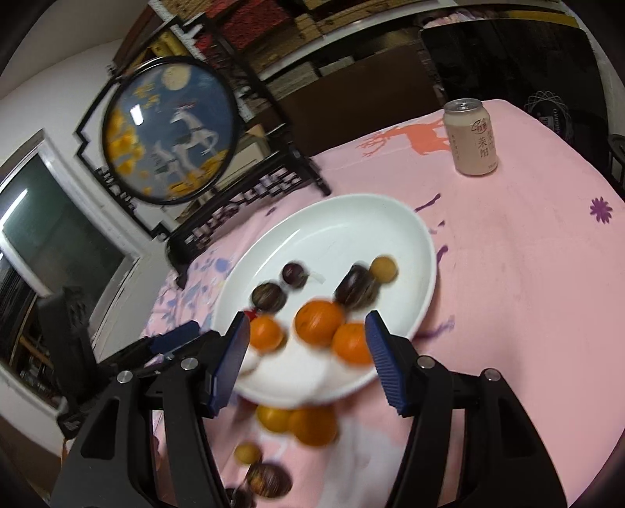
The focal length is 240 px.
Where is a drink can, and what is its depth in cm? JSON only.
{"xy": [471, 137], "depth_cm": 20.4}
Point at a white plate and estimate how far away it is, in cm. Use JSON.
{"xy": [344, 231], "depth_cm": 29.6}
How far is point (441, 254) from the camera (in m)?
0.206
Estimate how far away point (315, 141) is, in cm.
105.9
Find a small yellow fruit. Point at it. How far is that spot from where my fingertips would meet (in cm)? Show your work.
Where the fingertips would meet: pixel (311, 321), depth ~ 12.9 cm
Small yellow fruit: pixel (384, 269), depth ~ 20.7 cm
Forward = object depth - fingertip depth = 20.7 - 12.9 = 7.8 cm
Right of the fingertips ~ 6.6 cm
Down from the fingertips ~ -2.5 cm
Straight-line distance = sqrt(forward**2 + right**2 + down**2) = sqrt(7.8**2 + 6.6**2 + (-2.5)**2) = 10.5 cm
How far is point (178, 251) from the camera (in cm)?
50.3
